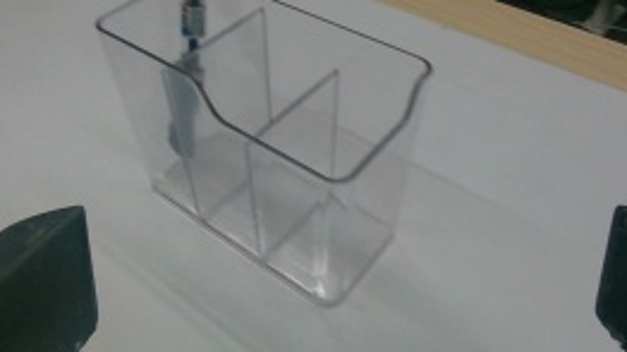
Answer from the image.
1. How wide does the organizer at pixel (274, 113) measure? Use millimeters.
137 millimeters
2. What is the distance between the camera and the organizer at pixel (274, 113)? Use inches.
10.7 inches
